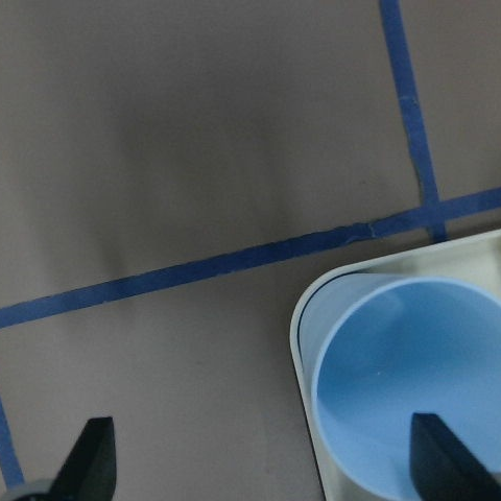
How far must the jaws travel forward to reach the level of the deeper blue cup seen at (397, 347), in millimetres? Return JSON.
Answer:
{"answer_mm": 72}
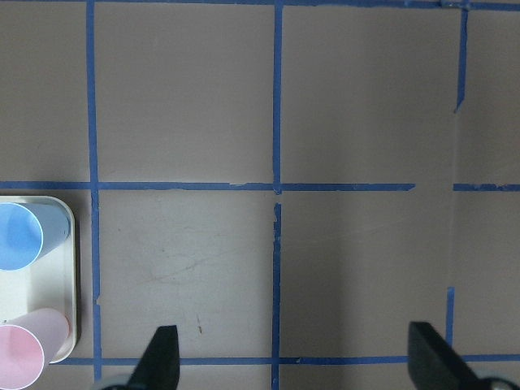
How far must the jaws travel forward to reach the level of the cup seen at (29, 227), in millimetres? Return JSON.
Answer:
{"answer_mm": 320}
